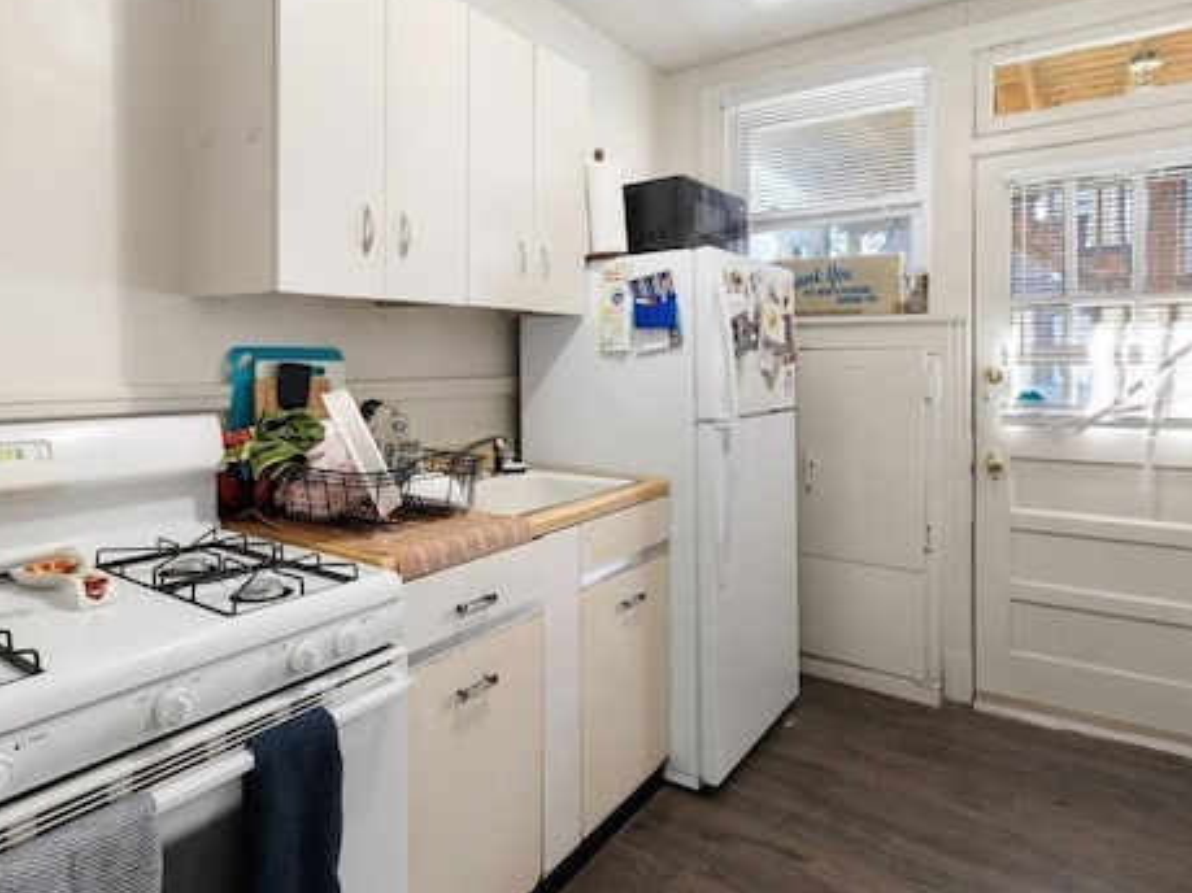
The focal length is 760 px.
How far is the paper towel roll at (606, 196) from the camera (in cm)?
241.4
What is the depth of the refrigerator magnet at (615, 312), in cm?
232.6
